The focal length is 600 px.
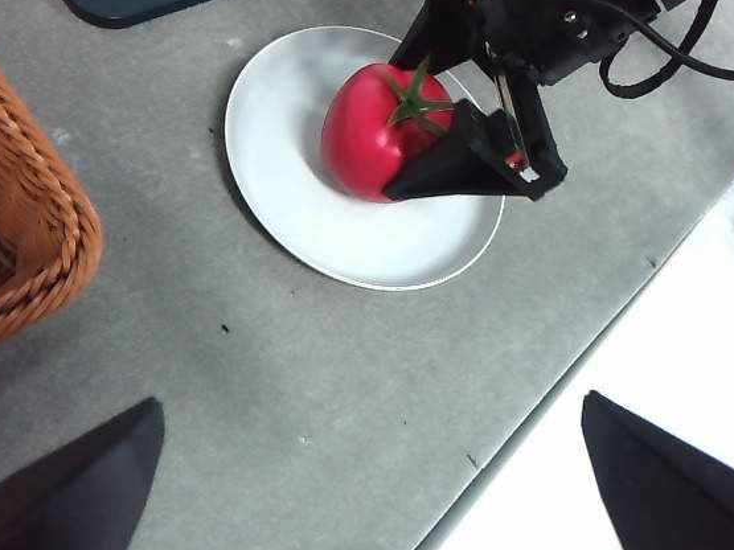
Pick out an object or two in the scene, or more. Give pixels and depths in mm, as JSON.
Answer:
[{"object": "grey-white plate", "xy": [274, 161], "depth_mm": 366}, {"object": "glossy red tomato", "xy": [363, 134], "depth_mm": 333}]

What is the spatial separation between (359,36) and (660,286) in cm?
28.6

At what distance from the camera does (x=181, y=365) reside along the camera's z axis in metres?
0.31

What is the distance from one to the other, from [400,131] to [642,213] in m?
0.24

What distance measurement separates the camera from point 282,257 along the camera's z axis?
1.150ft

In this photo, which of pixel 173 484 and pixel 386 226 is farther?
pixel 386 226

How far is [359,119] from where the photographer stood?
13.13 inches

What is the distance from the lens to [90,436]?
0.10 metres

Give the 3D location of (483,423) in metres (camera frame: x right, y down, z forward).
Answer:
(0.070, 0.089, 0.360)

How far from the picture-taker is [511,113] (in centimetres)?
31.6

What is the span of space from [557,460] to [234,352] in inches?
8.10

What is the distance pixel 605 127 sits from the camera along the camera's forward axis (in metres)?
0.49

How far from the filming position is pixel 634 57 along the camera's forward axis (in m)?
0.54

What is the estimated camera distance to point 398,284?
0.36m

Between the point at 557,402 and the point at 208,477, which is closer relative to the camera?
the point at 208,477

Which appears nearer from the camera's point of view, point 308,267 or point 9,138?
point 9,138

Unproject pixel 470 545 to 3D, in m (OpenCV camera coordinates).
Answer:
(0.057, 0.148, 0.332)

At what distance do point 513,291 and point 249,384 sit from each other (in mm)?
186
